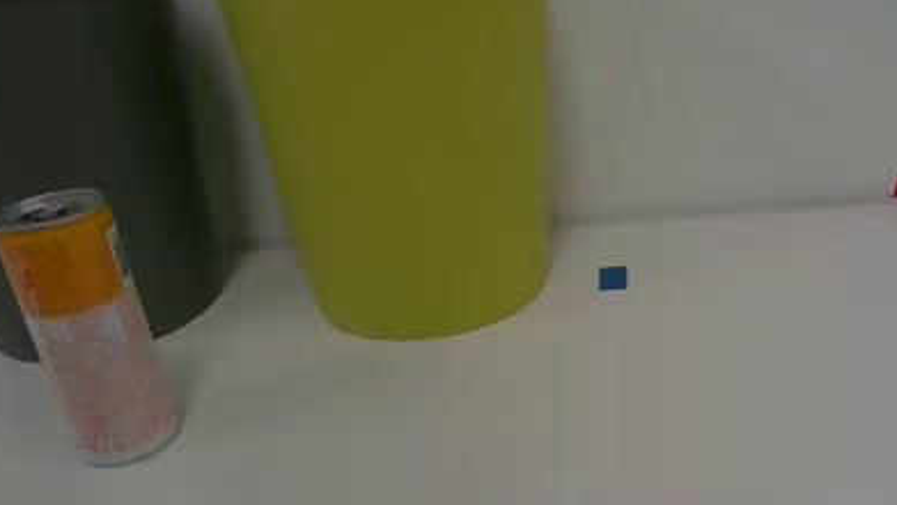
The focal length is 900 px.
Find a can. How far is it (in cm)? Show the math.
Location: (88, 322)
Edge pixels: (41, 195), (133, 460)
Size in the image = sqrt((133 - 41)^2 + (460 - 195)^2) = 281 px
Actual size: about 13.8 cm
Distance from the camera = focal length * actual size / size in the image = 900 * 13.8 / 281 = 44.2 cm
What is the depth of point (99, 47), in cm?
50.2
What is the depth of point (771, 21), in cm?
62.7
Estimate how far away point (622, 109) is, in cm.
66.4
